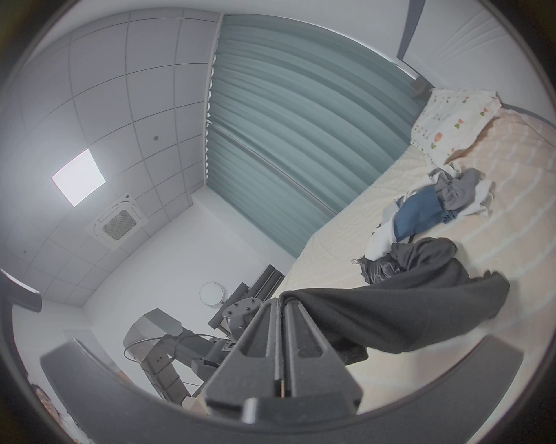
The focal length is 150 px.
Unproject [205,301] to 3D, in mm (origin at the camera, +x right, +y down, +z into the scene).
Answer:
(-1424, 1575, 2576)

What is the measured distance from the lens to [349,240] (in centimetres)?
86.8

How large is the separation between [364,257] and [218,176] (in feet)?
10.168

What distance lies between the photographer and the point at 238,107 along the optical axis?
5.559 ft

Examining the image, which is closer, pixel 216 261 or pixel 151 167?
pixel 151 167

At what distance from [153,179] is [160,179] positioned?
138 mm

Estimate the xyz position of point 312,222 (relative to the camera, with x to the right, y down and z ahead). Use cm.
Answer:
(54.6, 0.5, 234.4)

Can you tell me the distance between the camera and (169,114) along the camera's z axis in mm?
1501

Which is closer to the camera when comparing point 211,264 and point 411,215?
point 411,215

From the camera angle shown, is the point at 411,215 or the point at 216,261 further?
the point at 216,261

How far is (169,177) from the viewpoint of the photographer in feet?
7.572

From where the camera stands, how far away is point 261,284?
2824 mm

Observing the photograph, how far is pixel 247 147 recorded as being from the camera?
2076 millimetres

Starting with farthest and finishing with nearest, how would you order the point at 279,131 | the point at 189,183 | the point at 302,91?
the point at 189,183, the point at 279,131, the point at 302,91

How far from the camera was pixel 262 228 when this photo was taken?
3.266 metres

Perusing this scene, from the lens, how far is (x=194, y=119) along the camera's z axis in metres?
1.920

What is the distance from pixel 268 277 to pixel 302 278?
1.957 metres

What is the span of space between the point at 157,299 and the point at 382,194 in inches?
147.40

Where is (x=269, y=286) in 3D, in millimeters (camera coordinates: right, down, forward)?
(-162, 1281, 2856)

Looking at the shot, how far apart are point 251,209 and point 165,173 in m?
1.753

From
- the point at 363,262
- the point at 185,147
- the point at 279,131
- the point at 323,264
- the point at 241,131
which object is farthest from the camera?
the point at 185,147

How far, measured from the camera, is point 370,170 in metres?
1.388

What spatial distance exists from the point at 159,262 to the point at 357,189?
3742mm
